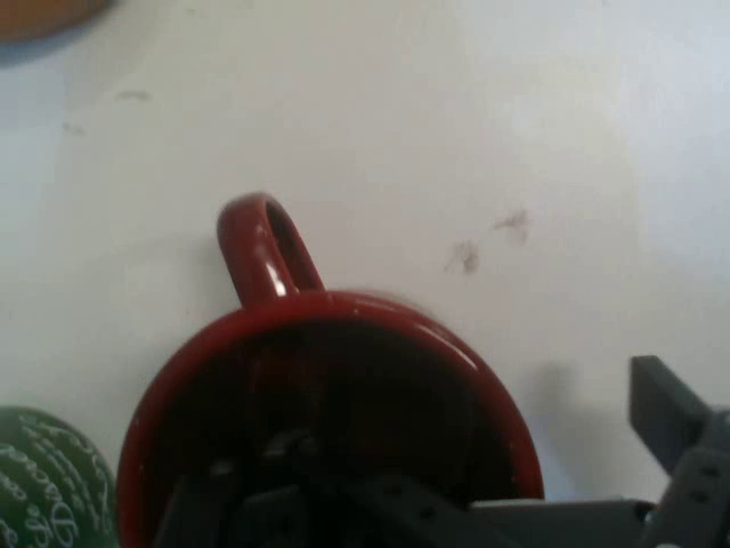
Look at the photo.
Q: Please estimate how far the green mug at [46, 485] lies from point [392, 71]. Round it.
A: 7 inches
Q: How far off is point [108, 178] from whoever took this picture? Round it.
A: 10 inches
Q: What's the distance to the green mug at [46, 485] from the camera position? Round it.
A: 8 inches
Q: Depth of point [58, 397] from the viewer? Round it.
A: 10 inches
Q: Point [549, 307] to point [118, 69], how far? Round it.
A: 7 inches
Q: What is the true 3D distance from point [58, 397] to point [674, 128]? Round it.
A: 9 inches
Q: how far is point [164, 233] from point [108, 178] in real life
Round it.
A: 1 inch
